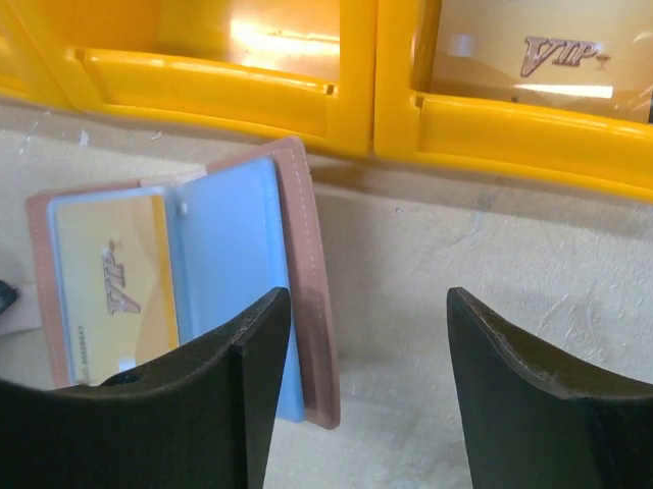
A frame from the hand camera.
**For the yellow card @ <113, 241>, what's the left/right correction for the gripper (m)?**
0.114 meters left.

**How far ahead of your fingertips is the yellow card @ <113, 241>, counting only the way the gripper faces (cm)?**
4.4 centimeters.

